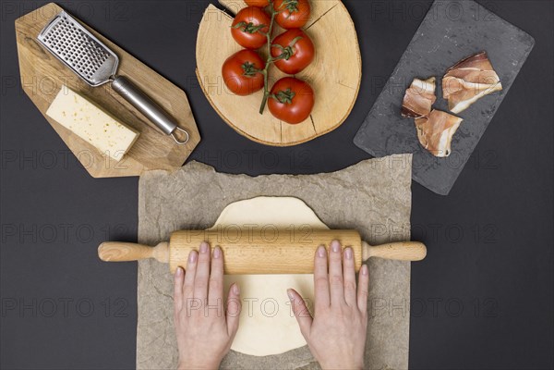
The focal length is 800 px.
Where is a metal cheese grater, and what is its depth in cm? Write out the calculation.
Pixel: (100, 67)
Edge pixels: (48, 24), (186, 141)
Size in the image = sqrt((186 - 48)**2 + (141 - 24)**2) = 181 px
True size ~ 24.2 cm
Distance from the camera = focal length * true size / size in the image = 800 * 24.2 / 181 = 107.0 cm
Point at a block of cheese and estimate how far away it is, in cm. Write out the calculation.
Pixel: (91, 124)
Edge pixels: (54, 99), (128, 148)
Size in the image = sqrt((128 - 54)**2 + (148 - 99)**2) = 89 px
True size ~ 11.8 cm
Distance from the camera = focal length * true size / size in the image = 800 * 11.8 / 89 = 106.1 cm
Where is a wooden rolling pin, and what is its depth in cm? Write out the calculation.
Pixel: (258, 250)
Edge pixels: (98, 250), (425, 247)
Size in the image = sqrt((425 - 98)**2 + (250 - 247)**2) = 327 px
True size ~ 43.0 cm
Distance from the camera = focal length * true size / size in the image = 800 * 43.0 / 327 = 105.2 cm
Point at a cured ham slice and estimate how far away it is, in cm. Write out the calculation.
Pixel: (469, 81)
Edge pixels: (447, 99), (490, 64)
Size in the image = sqrt((490 - 447)**2 + (99 - 64)**2) = 55 px
True size ~ 7.8 cm
Distance from the camera = focal length * true size / size in the image = 800 * 7.8 / 55 = 113.5 cm
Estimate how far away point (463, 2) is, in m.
1.125
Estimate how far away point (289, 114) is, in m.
1.051
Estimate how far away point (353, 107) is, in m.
1.111
